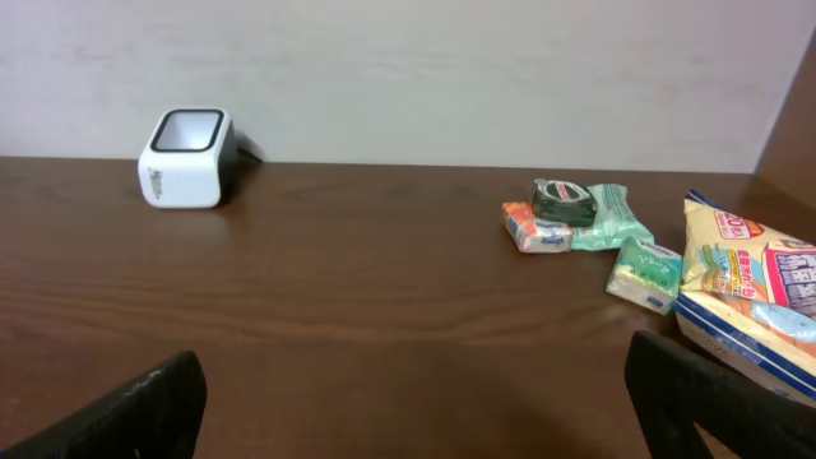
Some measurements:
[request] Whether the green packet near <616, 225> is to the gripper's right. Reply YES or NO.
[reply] YES
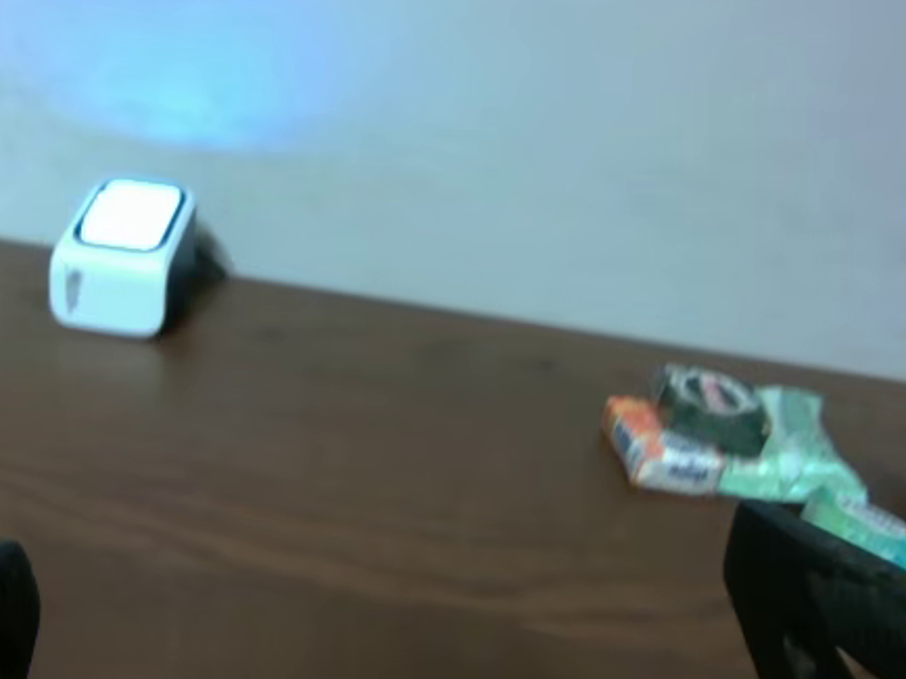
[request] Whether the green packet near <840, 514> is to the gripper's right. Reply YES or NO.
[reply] YES
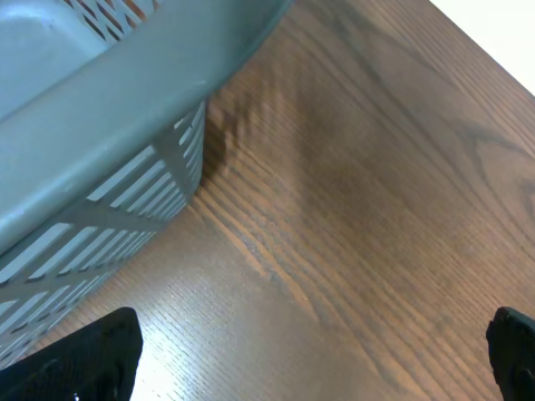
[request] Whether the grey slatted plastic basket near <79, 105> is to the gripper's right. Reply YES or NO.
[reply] NO
